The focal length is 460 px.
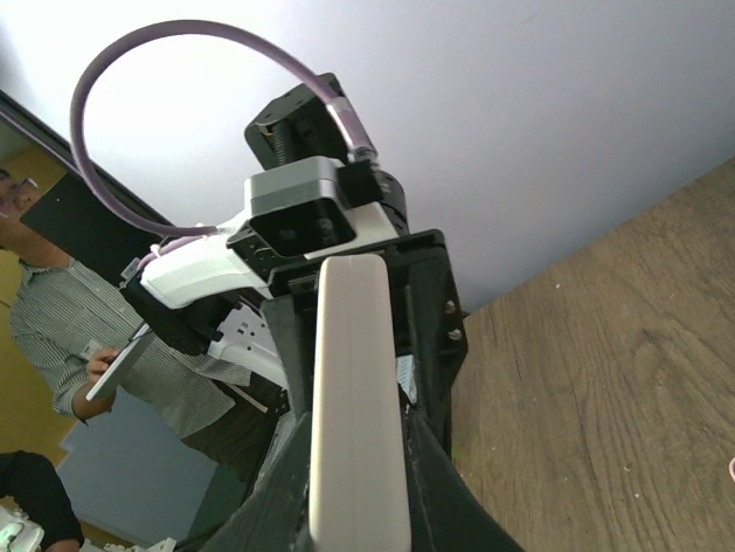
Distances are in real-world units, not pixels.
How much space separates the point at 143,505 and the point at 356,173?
337.0 centimetres

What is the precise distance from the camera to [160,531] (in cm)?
282.5

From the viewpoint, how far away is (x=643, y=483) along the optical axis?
41.2 cm

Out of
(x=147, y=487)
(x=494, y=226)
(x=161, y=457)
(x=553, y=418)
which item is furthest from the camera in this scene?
(x=161, y=457)

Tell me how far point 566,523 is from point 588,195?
1.583 ft

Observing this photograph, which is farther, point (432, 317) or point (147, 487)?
point (147, 487)

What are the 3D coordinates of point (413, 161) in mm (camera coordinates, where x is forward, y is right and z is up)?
(724, 72, 181)

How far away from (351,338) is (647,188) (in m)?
0.77

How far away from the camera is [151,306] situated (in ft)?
1.61

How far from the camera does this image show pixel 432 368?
202 millimetres

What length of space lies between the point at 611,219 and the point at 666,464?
0.43 metres

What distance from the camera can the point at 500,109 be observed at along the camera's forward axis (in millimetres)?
658

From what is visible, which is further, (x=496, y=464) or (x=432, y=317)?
(x=496, y=464)

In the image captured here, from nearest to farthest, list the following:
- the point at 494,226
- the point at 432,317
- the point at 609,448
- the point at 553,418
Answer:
the point at 432,317 → the point at 609,448 → the point at 553,418 → the point at 494,226

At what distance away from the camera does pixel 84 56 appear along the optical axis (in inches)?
27.09

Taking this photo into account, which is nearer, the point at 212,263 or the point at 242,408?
the point at 212,263

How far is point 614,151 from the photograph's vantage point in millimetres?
669

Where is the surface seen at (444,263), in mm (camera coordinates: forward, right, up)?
(226, 38, 6)

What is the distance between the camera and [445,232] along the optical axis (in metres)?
0.79

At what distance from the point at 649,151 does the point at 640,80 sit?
0.11 metres

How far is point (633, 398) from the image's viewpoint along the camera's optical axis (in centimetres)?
47.2

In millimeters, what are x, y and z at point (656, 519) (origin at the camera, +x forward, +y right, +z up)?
(386, 247, -208)

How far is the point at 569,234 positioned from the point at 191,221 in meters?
0.67
